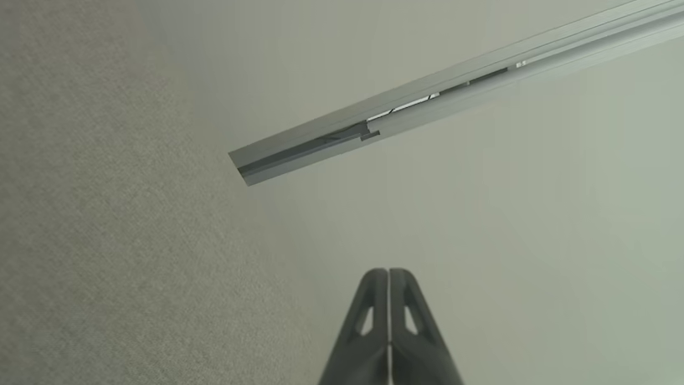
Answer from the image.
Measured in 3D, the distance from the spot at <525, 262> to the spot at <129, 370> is 30.8 inches.
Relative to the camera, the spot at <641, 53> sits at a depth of 25.8 inches.
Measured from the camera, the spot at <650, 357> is 35.1 inches away.
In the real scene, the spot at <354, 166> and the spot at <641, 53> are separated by 20.5 inches, point to point.
